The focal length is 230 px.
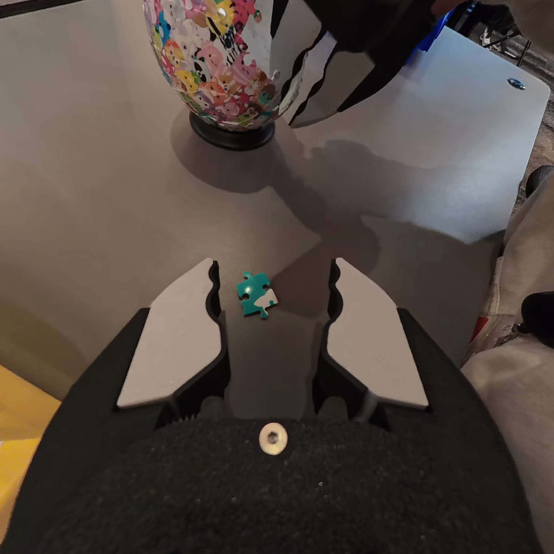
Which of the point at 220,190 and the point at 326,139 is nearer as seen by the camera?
the point at 220,190

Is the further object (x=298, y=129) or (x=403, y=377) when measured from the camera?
(x=298, y=129)

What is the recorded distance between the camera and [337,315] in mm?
90

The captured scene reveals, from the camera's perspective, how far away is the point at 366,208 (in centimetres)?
24.0

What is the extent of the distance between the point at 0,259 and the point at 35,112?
0.151 meters

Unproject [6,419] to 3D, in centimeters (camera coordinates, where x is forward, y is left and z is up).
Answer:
(8.6, 10.0, -5.2)

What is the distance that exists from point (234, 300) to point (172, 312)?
92 mm

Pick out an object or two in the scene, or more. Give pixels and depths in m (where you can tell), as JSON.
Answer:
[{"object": "black ring stand", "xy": [232, 135]}, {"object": "grey worktop", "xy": [90, 209], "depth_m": 0.186}]

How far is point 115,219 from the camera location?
0.611ft

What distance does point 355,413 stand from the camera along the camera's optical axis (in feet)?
0.223

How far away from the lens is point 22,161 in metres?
0.191

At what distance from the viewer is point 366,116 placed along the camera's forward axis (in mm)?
303

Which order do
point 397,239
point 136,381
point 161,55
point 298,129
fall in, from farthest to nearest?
point 298,129 → point 397,239 → point 161,55 → point 136,381

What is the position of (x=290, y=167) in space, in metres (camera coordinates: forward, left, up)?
(0.244, -0.014, 0.115)

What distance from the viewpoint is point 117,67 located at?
0.255 m

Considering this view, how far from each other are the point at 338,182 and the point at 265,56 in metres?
0.126

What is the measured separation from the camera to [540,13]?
0.173m

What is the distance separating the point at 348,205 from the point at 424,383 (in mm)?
204
